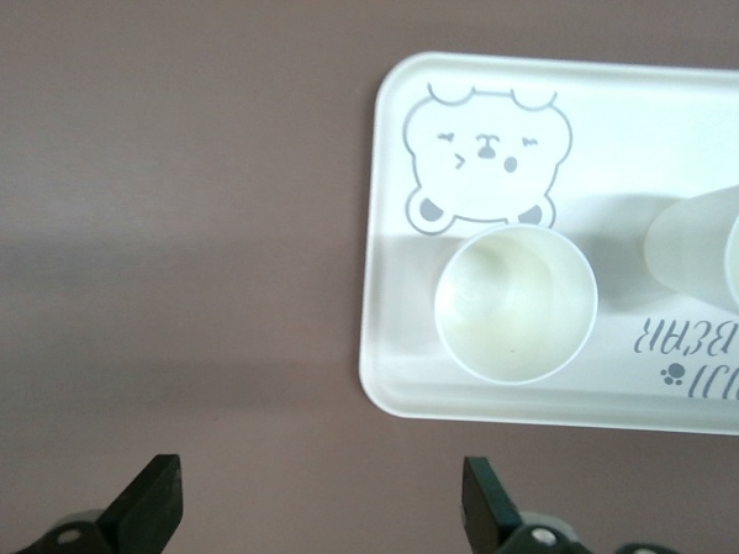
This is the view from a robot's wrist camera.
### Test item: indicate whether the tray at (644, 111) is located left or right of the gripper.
right

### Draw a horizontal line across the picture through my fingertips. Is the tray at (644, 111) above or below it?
Above.

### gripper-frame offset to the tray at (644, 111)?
Right: 18.8 centimetres, up: 16.6 centimetres, forward: 13.9 centimetres.

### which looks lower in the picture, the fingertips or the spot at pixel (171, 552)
The spot at pixel (171, 552).

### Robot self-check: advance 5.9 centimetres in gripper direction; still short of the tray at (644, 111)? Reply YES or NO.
YES.

